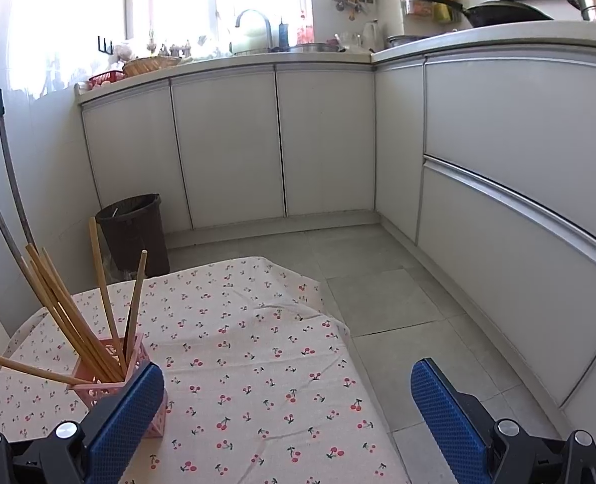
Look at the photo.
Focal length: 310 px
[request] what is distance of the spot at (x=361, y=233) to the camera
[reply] In camera coordinates, the spot at (x=361, y=233) has a depth of 53.0 in.
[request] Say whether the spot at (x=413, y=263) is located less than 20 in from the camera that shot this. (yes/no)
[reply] No
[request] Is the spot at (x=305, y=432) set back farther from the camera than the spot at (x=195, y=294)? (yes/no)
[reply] No
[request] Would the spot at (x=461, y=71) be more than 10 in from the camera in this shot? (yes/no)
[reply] Yes
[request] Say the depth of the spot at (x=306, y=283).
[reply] The estimated depth of the spot at (x=306, y=283) from the camera is 23.4 in.
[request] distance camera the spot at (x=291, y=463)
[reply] The distance between the lens and the spot at (x=291, y=463) is 9.7 in.
